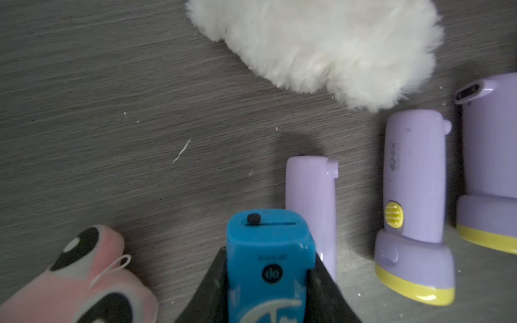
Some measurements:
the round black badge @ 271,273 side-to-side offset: right 0.3 centimetres
